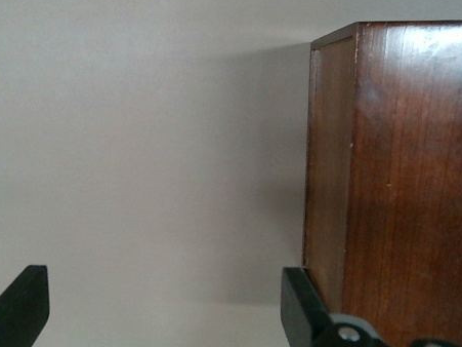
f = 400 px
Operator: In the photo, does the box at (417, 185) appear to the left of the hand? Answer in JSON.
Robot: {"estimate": false}
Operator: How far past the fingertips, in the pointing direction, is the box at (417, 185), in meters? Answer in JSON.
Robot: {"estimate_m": 0.209}
